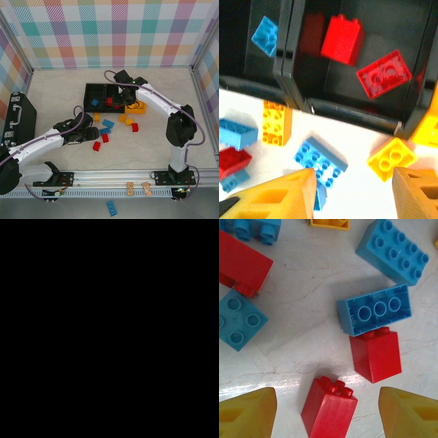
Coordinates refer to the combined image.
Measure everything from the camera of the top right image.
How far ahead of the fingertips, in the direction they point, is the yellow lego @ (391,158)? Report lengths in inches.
Approximately 3.4 inches
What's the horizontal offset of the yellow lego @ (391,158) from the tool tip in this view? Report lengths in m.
0.043 meters to the right
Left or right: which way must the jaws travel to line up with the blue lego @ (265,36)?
Left
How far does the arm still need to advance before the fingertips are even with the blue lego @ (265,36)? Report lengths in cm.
Approximately 16.9 centimeters
